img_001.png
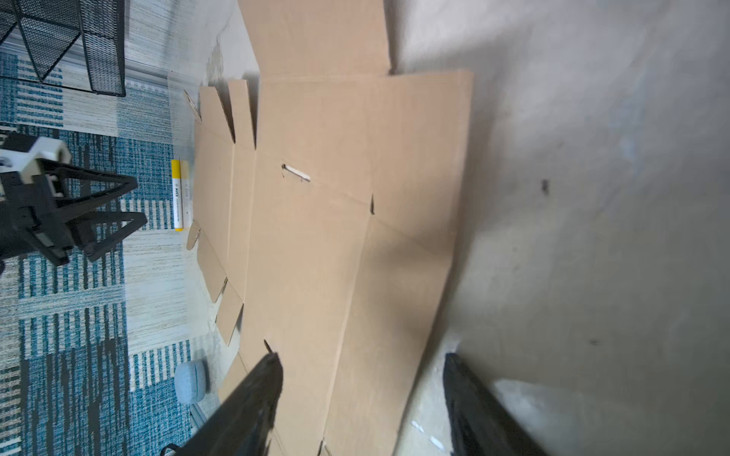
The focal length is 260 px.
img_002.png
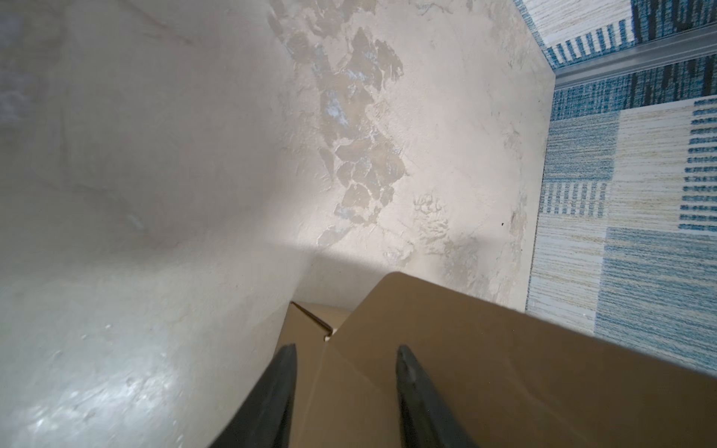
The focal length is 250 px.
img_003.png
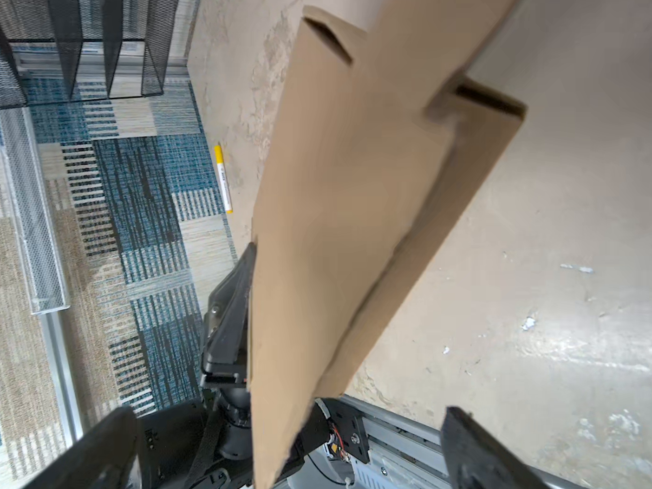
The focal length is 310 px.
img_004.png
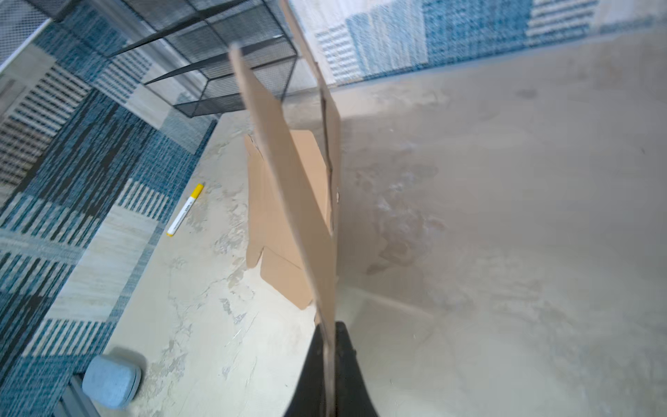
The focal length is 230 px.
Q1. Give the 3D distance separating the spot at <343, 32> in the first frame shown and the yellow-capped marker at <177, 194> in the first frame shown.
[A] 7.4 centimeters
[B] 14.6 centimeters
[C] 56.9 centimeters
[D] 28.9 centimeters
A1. C

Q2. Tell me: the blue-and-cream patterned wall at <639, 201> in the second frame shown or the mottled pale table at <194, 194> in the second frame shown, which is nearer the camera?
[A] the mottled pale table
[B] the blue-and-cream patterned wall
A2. A

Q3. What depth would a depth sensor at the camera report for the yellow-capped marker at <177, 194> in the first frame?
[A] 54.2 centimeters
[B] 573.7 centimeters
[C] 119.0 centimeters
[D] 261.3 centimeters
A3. A

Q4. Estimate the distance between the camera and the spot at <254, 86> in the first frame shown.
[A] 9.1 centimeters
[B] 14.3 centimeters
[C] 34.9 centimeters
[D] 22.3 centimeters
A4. D

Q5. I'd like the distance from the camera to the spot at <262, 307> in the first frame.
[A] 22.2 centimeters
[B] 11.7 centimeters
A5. A

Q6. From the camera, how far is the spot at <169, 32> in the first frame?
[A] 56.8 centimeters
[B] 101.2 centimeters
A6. A

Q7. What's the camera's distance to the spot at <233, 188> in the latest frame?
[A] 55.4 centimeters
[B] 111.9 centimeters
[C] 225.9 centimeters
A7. A

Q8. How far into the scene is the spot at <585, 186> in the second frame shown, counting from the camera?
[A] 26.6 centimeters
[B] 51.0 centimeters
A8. B

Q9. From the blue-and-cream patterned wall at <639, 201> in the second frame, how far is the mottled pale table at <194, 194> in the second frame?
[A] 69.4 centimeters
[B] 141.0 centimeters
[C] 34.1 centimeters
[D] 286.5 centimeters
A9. A

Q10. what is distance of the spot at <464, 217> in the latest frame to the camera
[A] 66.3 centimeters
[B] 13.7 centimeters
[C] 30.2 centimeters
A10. C

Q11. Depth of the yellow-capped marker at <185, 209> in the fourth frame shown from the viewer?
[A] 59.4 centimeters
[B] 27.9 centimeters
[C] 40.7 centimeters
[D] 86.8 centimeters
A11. A

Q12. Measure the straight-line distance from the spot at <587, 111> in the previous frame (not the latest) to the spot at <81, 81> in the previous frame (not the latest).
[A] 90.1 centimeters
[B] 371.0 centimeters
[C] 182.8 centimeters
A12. A

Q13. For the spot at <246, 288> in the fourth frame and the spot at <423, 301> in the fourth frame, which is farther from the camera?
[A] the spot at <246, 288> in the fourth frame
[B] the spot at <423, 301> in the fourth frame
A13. A

